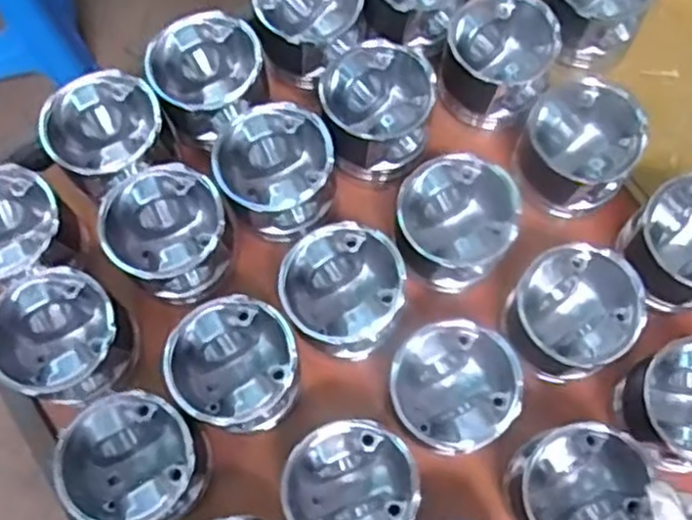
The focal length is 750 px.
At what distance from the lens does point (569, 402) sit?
0.62m

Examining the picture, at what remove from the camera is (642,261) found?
57.7cm

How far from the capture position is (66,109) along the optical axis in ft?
2.02

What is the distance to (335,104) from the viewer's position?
2.055 ft

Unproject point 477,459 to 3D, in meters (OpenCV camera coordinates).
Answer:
(0.105, 0.160, 0.592)

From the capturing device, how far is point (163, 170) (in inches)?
23.24

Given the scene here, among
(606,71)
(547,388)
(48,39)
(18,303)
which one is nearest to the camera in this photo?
(18,303)

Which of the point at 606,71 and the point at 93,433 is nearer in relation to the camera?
the point at 93,433

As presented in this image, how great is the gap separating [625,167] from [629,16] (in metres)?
0.14

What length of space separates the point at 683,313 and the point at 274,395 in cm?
35.9

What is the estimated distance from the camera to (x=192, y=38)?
0.64m

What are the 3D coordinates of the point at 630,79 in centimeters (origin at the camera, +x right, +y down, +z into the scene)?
(26.4, -16.8, 69.1)

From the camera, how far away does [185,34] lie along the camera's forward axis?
63.3 centimetres

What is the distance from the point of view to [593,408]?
0.61m

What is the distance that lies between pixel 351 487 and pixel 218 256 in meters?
0.21

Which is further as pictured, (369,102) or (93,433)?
(369,102)

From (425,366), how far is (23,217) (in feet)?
1.15

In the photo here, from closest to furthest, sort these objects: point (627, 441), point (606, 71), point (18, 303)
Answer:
point (627, 441), point (18, 303), point (606, 71)

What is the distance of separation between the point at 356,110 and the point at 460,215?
125mm

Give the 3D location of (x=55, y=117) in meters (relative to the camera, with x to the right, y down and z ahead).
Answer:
(-0.236, -0.115, 0.615)

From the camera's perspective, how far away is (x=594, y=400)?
24.11 inches

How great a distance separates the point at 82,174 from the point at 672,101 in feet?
1.71

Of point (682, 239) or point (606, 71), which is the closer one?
point (682, 239)
